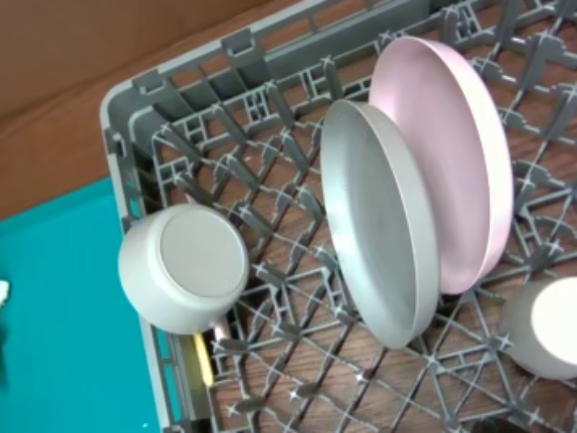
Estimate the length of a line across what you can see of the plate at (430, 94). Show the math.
Real span ~ 16.1 cm
Edges: (407, 37), (494, 266)
Apparent span = sqrt((494 - 407)**2 + (266 - 37)**2) = 245 px
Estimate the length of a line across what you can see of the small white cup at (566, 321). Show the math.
Real span ~ 6.8 cm
Edges: (561, 278), (574, 377)
Apparent span = sqrt((574 - 561)**2 + (377 - 278)**2) = 100 px
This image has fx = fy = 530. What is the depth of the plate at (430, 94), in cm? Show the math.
Depth = focal length * real span / apparent span = 530 * 16.1 / 245 = 34.8 cm
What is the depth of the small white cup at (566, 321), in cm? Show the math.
Depth = focal length * real span / apparent span = 530 * 6.8 / 100 = 36.0 cm
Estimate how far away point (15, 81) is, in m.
0.641
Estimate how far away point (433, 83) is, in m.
0.357
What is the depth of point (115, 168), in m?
0.498
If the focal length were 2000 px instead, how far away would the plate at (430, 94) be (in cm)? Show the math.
Depth = focal length * real span / apparent span = 2000 * 16.1 / 245 = 131.4 cm
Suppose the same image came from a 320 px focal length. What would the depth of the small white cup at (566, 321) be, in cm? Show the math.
Depth = focal length * real span / apparent span = 320 * 6.8 / 100 = 21.8 cm
